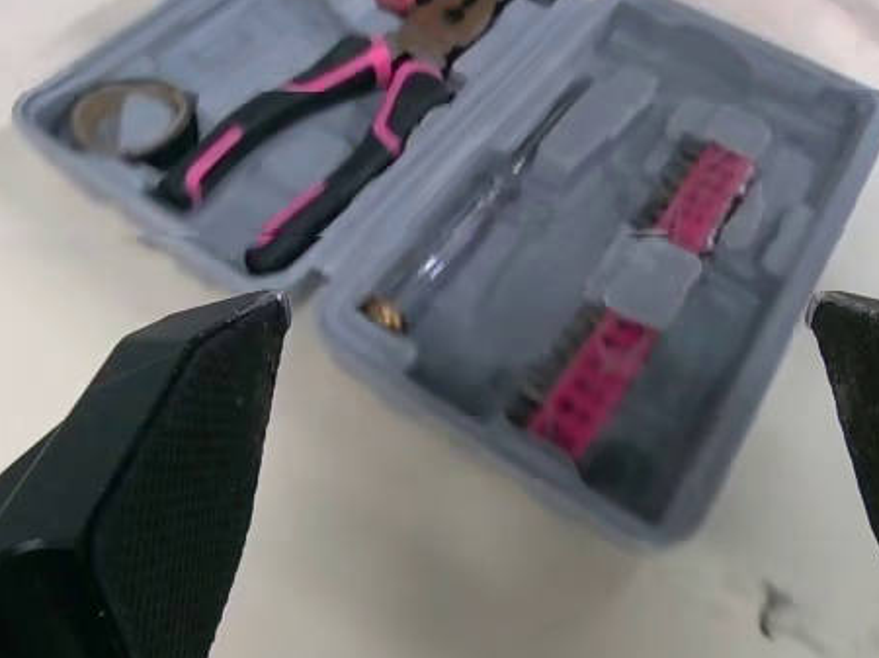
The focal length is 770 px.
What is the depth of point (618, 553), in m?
0.197
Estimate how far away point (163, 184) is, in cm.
24.1
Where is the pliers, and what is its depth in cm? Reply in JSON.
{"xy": [405, 63], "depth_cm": 27.6}
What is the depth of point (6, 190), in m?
0.249
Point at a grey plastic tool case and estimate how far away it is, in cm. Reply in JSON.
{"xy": [239, 24], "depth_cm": 28.9}
